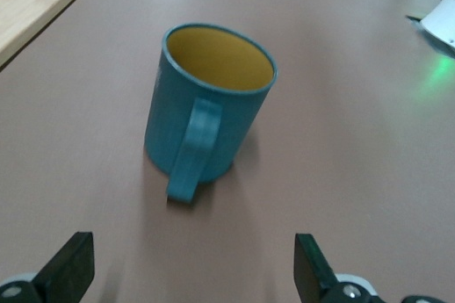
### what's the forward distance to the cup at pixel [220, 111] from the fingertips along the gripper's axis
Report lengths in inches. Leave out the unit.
2.0

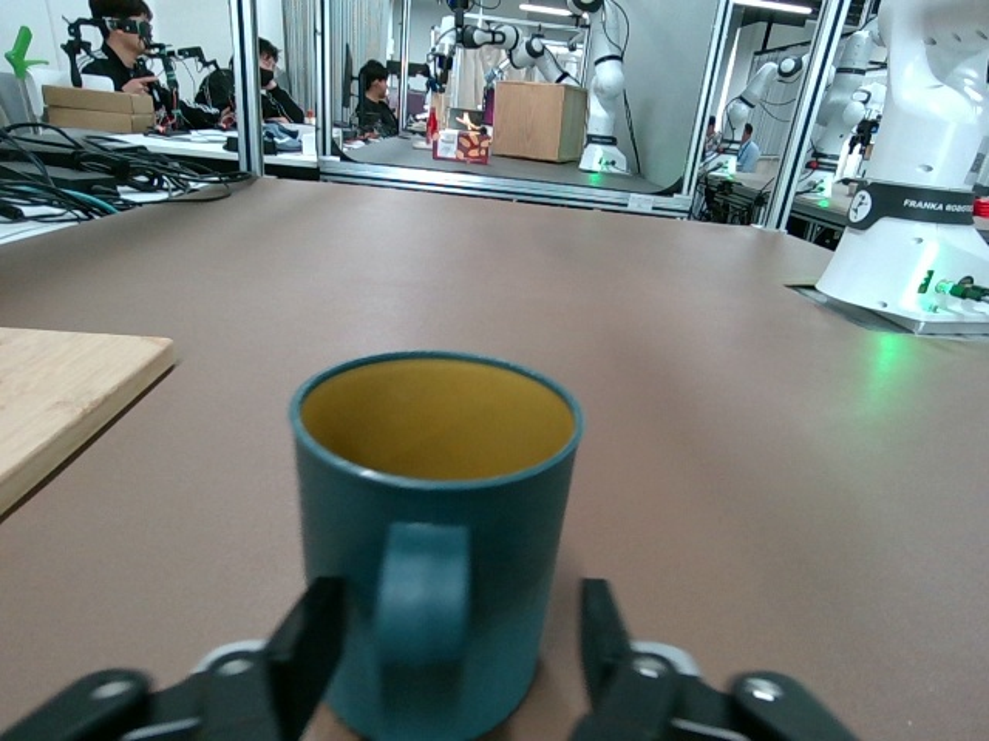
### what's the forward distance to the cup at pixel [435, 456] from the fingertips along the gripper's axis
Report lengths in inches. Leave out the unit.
1.6

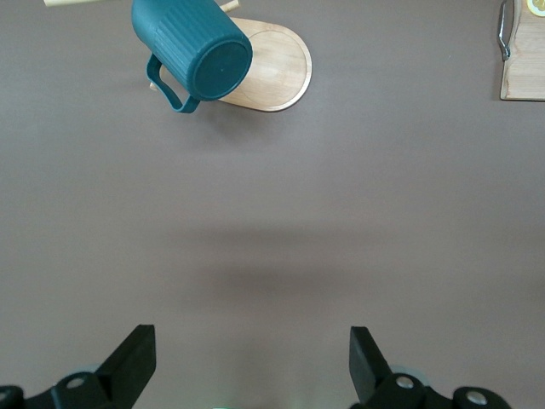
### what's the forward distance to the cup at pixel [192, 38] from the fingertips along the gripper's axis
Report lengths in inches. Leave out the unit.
5.5

